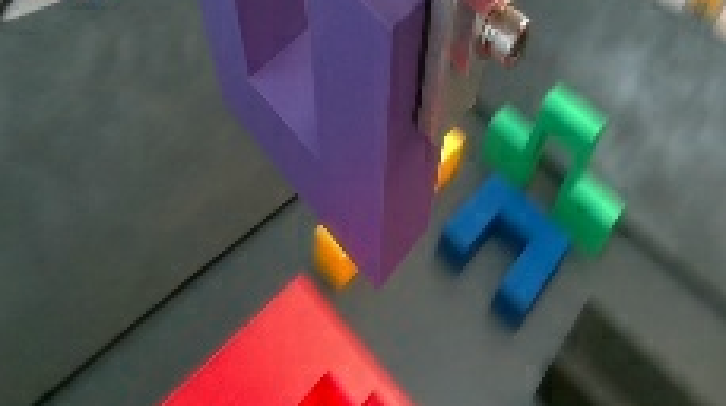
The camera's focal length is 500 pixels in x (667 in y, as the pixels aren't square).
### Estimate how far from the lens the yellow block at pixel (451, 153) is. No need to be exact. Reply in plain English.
22 inches from the camera.

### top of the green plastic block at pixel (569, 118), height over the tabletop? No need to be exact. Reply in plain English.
Its top is 4 inches up.

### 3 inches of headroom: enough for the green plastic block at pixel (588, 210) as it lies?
yes

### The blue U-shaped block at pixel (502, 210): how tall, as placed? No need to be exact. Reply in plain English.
I'd say 1 inch.

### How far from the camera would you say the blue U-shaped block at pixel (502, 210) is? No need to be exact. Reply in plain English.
About 21 inches from the camera.

